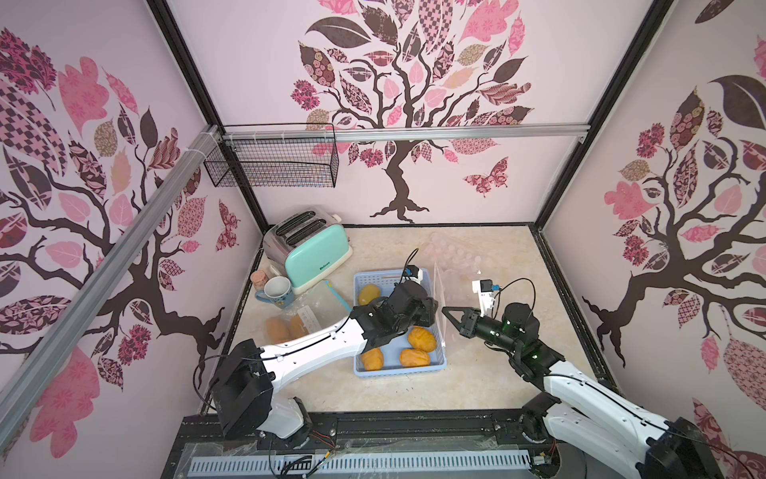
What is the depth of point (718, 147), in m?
0.596
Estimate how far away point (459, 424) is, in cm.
77.1
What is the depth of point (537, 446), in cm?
72.2
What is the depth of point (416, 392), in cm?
82.1
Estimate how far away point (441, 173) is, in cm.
109.5
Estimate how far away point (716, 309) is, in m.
0.603
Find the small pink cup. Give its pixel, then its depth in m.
(259, 278), 0.932 m
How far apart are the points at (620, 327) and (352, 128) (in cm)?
102.5
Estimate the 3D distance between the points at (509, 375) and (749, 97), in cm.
79.4
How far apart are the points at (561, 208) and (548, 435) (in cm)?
83.7
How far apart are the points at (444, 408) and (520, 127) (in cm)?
89.2
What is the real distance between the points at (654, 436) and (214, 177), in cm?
112.2
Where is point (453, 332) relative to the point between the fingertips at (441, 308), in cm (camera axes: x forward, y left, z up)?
-2.4, -2.4, -5.7
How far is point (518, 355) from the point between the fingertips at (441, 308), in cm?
21.6
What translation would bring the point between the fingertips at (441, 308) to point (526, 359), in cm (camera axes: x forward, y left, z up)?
-14.4, -15.6, -8.0
